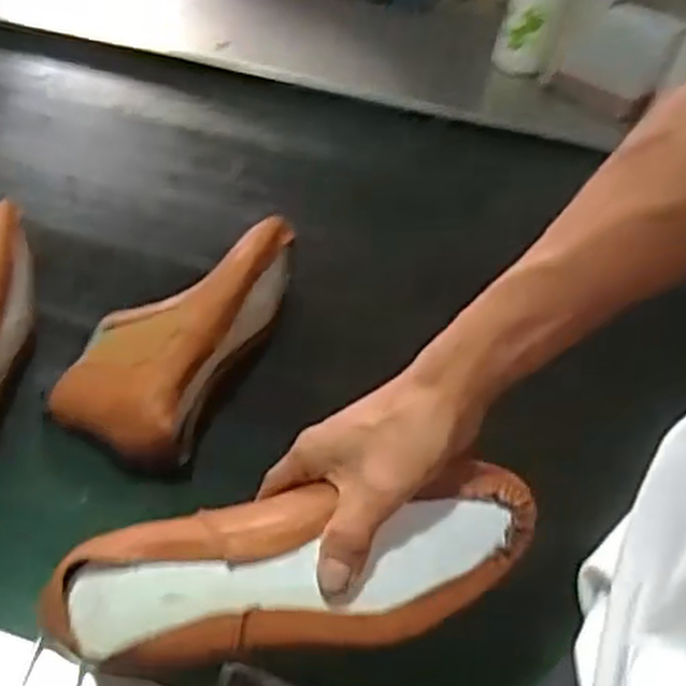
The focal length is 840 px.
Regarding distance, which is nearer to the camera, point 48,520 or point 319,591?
point 319,591

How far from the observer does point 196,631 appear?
17.92 inches

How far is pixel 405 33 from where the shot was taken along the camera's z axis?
1.193 metres

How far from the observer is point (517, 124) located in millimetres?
1072

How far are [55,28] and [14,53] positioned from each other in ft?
0.242

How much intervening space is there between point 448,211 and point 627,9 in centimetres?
30.2

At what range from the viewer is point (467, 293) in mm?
936

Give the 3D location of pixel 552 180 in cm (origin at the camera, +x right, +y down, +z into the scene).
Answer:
(22.3, -17.9, 100.9)

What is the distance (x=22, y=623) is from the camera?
0.653 metres

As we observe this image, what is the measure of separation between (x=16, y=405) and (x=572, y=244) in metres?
0.507

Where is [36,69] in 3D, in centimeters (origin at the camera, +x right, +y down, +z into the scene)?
(-39.7, -35.0, 105.1)

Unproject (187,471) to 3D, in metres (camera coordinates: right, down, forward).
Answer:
(-0.138, 0.113, 0.715)

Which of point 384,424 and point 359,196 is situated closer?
point 384,424

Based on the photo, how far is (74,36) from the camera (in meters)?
1.112

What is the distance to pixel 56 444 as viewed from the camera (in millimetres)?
711

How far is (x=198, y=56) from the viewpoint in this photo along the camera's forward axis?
1.107m

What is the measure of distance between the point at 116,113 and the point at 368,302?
39.6 centimetres

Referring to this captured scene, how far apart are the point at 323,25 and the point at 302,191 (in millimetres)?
287

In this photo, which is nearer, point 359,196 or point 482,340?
point 482,340

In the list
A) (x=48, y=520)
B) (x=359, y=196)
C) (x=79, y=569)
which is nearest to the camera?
(x=79, y=569)

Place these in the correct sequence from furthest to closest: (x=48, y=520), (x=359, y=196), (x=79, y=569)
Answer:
(x=359, y=196), (x=48, y=520), (x=79, y=569)

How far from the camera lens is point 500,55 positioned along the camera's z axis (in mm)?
1146

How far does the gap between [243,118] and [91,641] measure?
75.9cm
